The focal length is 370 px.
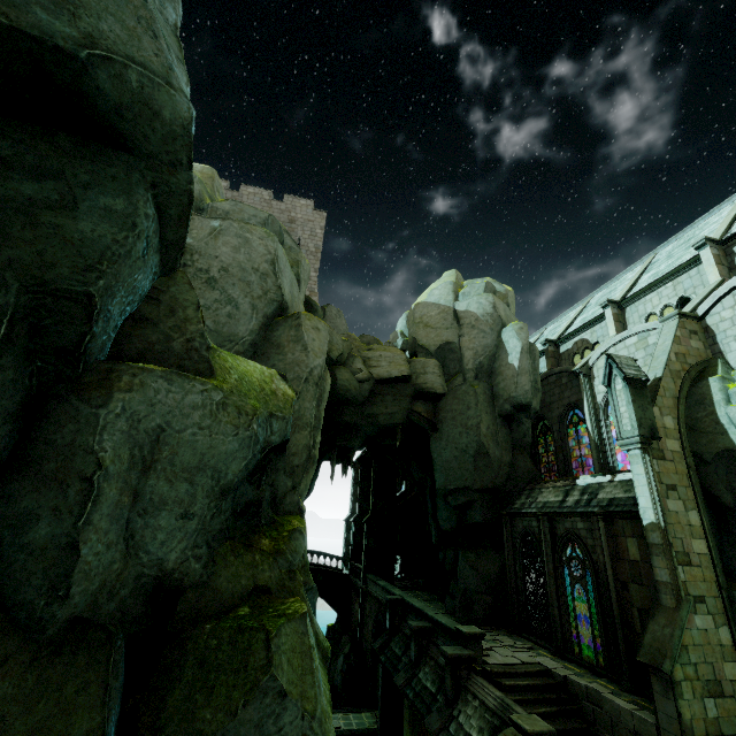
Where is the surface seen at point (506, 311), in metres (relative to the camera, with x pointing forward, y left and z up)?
(25.34, -9.54, 3.92)

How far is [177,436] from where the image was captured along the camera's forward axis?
16.1ft

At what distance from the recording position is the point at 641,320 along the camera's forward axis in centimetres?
2258

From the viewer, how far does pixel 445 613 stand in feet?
73.0

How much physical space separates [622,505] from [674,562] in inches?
110

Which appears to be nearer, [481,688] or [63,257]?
[63,257]

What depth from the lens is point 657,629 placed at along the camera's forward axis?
36.4 feet

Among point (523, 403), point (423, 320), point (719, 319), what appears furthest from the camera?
point (423, 320)

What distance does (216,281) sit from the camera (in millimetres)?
10320

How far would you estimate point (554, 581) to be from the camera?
16500 millimetres

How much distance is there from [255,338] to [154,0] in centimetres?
713

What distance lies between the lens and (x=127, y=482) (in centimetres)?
438

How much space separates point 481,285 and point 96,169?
25.4 meters

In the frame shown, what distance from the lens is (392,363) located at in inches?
894

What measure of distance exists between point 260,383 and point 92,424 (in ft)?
9.81

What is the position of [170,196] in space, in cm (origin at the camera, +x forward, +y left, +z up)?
(486, 260, 227)

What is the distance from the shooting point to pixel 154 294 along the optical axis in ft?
20.9

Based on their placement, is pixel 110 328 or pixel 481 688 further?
pixel 481 688

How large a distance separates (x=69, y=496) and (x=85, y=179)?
3.43 metres

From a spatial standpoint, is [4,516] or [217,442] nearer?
[4,516]

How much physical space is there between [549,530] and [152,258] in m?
19.1

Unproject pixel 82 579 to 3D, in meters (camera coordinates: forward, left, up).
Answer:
(3.81, 2.96, -2.18)

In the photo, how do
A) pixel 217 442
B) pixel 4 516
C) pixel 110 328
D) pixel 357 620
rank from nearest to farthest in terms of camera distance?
pixel 4 516
pixel 110 328
pixel 217 442
pixel 357 620
